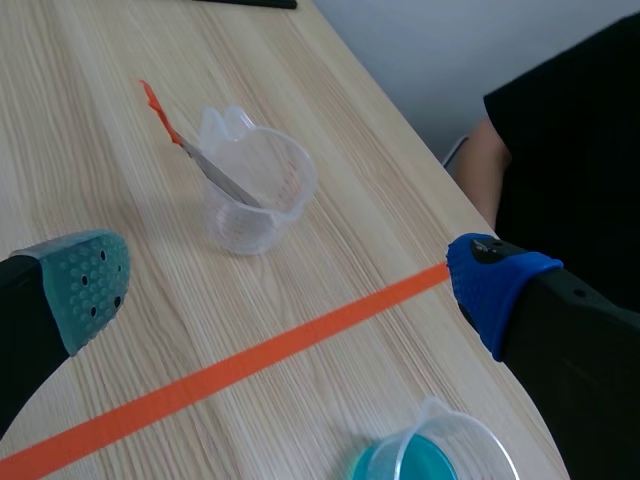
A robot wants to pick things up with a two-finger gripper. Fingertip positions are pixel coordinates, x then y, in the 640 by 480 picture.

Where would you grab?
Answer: [[148, 124], [176, 121]]

